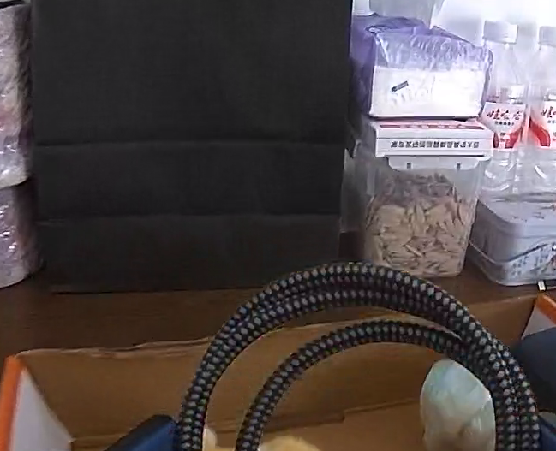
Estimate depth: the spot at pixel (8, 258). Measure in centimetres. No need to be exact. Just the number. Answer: 53
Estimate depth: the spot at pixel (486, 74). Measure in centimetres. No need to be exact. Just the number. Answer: 48
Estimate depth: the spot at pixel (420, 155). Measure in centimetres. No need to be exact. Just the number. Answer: 47
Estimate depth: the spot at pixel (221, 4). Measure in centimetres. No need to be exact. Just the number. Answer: 46
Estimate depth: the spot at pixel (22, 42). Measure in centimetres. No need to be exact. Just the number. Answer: 48
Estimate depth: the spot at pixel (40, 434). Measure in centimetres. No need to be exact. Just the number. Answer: 31
